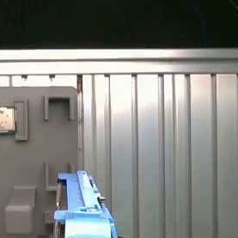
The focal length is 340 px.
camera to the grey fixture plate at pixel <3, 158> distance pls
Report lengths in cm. Maybe 45.8 centimeters.
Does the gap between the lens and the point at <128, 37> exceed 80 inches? no
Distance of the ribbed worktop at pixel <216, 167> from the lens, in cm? The camera is 53.8 centimeters from the ribbed worktop at pixel <216, 167>.
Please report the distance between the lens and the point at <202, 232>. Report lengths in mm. The camera is 533 millimeters from the point at <202, 232>.
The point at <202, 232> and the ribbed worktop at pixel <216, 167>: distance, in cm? Straight line: 10.0 centimeters.
